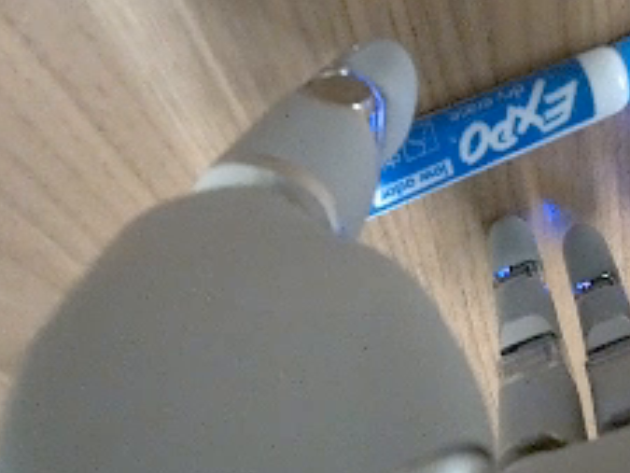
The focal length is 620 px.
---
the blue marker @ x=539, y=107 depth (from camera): 15.0 cm.
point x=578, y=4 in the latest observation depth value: 14.8 cm.
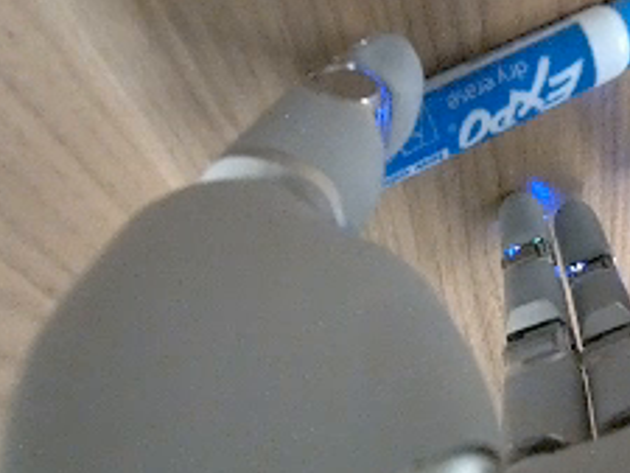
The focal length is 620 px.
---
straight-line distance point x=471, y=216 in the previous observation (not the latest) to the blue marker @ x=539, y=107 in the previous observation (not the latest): 4.5 cm.
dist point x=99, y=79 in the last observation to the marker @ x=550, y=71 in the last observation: 9.2 cm.
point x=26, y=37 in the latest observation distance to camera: 11.8 cm.
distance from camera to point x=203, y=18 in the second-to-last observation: 14.3 cm.
